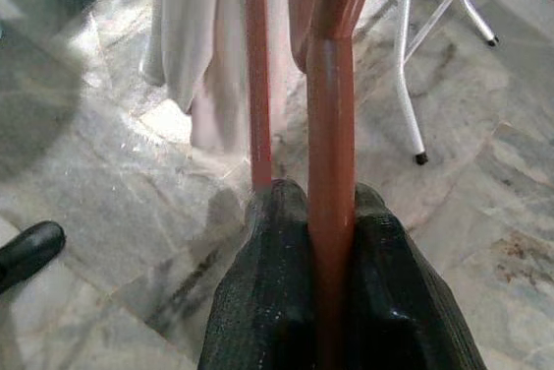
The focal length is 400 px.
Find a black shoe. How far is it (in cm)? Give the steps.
Position in the image: (17, 253)
Edge pixels: (1, 246), (24, 280)
Size in pixels = √((24 - 1)² + (280 - 246)²) = 41 px
True size ≈ 6.6 cm
Depth = focal length × true size / size in pixels = 400 × 6.6 / 41 = 64.4 cm
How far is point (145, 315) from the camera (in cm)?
69.2
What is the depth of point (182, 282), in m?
0.72
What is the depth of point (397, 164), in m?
0.93
